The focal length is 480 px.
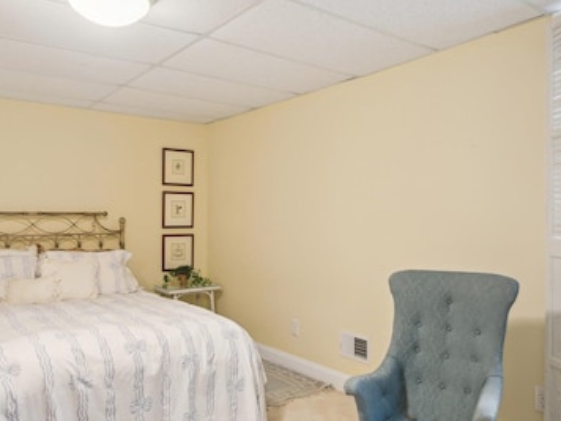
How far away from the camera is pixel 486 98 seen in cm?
285

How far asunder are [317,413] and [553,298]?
1685mm

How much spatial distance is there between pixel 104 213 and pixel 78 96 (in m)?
1.14

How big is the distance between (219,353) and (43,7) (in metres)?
2.04

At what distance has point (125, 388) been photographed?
7.96 ft

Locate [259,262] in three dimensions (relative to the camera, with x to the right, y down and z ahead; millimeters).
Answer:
(-212, 513, 4634)

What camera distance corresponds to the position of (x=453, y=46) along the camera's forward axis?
3.01 m

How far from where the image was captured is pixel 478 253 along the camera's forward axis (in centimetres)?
286

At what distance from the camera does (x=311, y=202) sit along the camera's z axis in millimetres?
4058

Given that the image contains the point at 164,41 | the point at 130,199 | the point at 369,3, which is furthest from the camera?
the point at 130,199

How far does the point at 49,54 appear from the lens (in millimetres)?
3075

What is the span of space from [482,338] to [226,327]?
1.44 m

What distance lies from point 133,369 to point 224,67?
2071 mm

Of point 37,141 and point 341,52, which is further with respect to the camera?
point 37,141

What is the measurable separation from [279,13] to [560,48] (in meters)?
1.39

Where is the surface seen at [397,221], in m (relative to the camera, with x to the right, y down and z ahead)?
(0.80, 0.08, 3.33)

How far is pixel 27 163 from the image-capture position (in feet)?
14.1

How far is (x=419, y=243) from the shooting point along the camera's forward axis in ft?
10.4

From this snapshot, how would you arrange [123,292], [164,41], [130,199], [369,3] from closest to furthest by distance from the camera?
[369,3]
[164,41]
[123,292]
[130,199]

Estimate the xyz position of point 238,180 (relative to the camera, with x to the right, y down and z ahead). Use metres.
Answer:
(-0.43, -0.30, 4.93)

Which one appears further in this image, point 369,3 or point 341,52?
point 341,52

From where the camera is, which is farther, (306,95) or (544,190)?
(306,95)

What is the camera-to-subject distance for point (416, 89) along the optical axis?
323 cm
